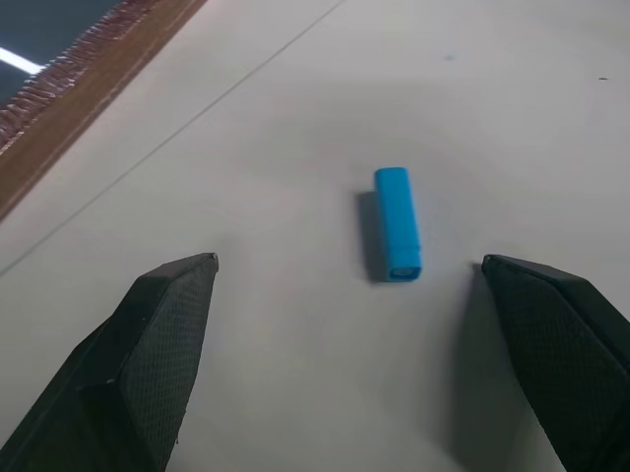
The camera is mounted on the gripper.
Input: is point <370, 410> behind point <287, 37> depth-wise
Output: No.
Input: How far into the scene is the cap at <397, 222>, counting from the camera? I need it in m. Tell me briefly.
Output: In camera coordinates, the cap at <397, 222> has a depth of 0.100 m.
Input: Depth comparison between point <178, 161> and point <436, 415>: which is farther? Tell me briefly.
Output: Of point <178, 161> and point <436, 415>, the one sitting further away is point <178, 161>.
